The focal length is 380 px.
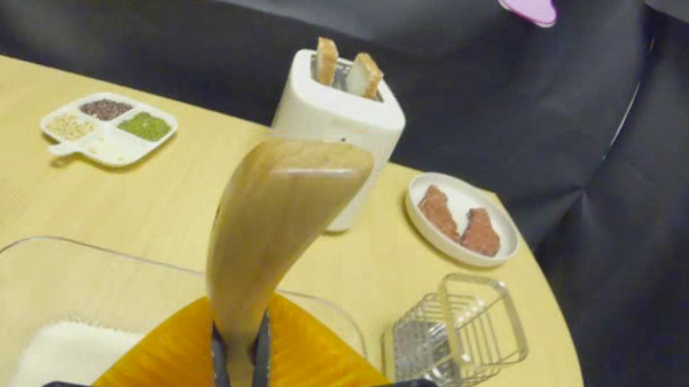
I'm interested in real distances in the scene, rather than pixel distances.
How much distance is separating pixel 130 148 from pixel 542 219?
1.07m

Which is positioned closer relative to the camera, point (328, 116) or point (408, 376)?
point (408, 376)

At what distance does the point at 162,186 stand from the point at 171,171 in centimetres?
3.5

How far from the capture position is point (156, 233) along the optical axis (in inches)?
12.60

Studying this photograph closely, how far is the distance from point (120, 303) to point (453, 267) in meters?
0.39

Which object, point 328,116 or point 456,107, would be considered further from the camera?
point 456,107

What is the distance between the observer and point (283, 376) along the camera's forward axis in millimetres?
91

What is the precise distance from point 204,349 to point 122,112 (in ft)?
1.55

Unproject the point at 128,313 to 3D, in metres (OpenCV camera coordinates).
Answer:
(-0.155, 0.111, 0.234)

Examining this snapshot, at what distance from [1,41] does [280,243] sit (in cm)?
83.9

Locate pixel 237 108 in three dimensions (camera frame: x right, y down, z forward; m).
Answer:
(-0.199, -0.184, 0.662)

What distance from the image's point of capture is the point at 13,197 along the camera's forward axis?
25.7 cm

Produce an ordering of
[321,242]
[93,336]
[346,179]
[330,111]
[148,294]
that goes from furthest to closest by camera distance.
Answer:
[321,242]
[330,111]
[148,294]
[93,336]
[346,179]

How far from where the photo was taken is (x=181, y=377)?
0.08 meters

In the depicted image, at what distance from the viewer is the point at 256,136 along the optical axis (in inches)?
21.69

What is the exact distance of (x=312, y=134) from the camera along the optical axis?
34.3 centimetres

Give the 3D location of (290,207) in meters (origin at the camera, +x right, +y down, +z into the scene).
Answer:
(-0.013, 0.004, 0.088)

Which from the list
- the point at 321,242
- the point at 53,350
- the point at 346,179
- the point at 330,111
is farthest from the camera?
the point at 321,242

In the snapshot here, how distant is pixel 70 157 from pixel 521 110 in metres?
0.88

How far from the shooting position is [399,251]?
1.476 feet

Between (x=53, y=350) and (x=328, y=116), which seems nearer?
(x=53, y=350)

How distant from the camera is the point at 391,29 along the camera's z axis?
633mm

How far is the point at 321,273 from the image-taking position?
37.0 cm
